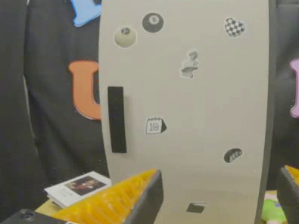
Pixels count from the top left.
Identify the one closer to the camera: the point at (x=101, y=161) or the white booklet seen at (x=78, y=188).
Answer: The white booklet seen at (x=78, y=188)
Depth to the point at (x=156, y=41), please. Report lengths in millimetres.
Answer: Approx. 458 millimetres
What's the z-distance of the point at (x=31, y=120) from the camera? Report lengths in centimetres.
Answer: Approx. 122.6 centimetres
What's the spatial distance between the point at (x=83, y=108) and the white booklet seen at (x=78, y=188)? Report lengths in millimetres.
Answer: Approx. 419 millimetres
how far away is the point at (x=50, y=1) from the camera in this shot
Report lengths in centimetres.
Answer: Approx. 107.8 centimetres
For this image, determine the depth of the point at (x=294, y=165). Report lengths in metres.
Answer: Approx. 1.042 metres
